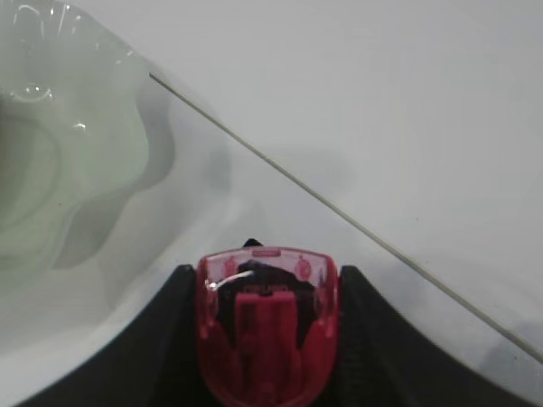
Given 6.3 cm, is the spot at pixel (270, 256) nearer the camera than that?
Answer:
Nope.
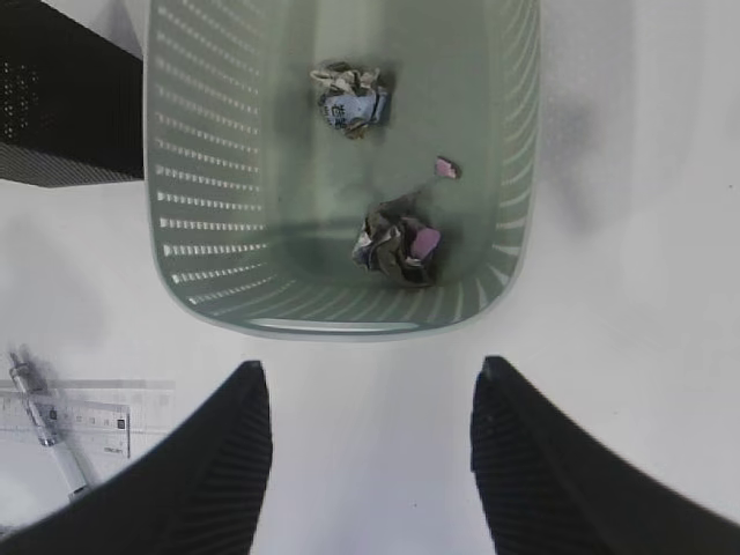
Given 17 cm, is the basket near (347, 312) nearer the camera than that?
Answer:
Nope.
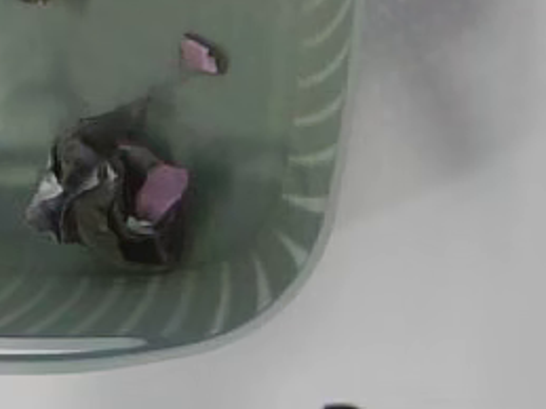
Given 17 cm, is the spot at pixel (270, 20) nearer the camera than that?
Answer:
Nope.
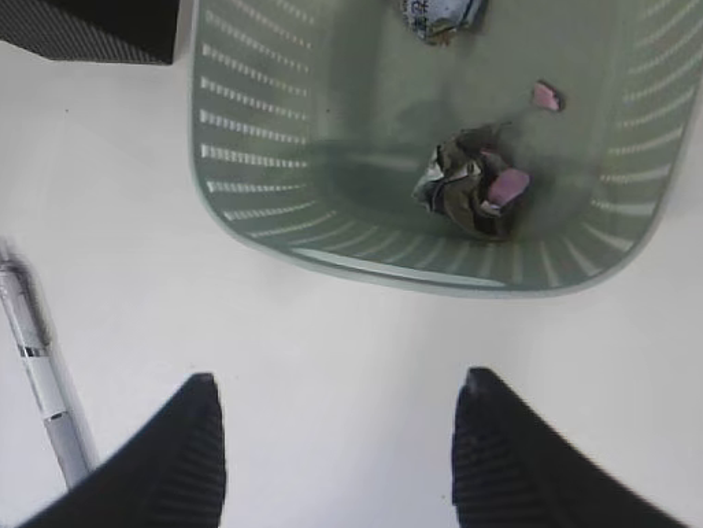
Given 20 cm, is the spot at pixel (332, 200) nearer the camera than that?
Answer:
Nope.
